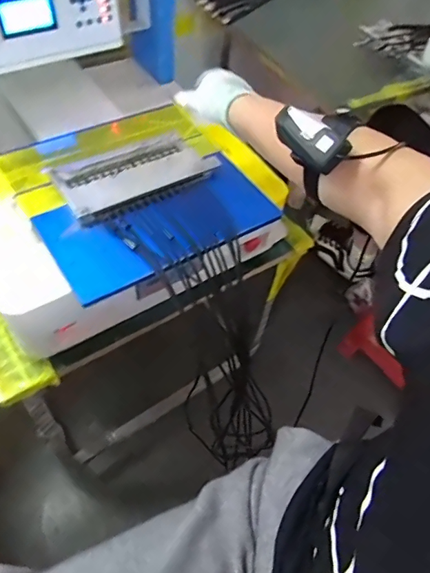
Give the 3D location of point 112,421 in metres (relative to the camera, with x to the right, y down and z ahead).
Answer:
(-0.254, 0.334, 1.133)

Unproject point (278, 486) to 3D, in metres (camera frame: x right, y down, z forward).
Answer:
(0.063, 0.197, 0.450)

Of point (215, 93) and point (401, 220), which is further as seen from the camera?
point (215, 93)

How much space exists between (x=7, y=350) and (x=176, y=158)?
368 millimetres

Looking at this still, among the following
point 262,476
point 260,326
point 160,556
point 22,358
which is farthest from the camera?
point 260,326

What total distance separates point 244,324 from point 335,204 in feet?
2.013

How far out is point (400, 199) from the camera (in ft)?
1.221

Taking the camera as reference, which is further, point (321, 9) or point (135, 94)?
point (321, 9)

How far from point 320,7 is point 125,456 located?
45.02 inches

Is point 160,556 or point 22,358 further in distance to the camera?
point 22,358

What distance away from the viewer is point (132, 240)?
22.50 inches

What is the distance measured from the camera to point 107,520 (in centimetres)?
105.9

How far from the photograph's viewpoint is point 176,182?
2.071 feet

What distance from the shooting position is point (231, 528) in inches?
17.88

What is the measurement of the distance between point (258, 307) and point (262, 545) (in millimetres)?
608

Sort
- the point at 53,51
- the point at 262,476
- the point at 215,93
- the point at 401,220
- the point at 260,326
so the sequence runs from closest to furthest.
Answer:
the point at 401,220
the point at 262,476
the point at 215,93
the point at 53,51
the point at 260,326

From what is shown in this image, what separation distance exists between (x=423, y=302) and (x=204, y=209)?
0.413 meters

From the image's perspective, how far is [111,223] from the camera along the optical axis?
0.582 metres

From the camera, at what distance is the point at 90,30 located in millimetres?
733

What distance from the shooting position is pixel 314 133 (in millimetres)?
392

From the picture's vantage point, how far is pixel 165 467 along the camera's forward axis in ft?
3.341

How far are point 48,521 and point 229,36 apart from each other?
3.880ft

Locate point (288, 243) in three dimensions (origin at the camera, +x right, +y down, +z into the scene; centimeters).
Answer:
(13.6, -8.0, 84.5)
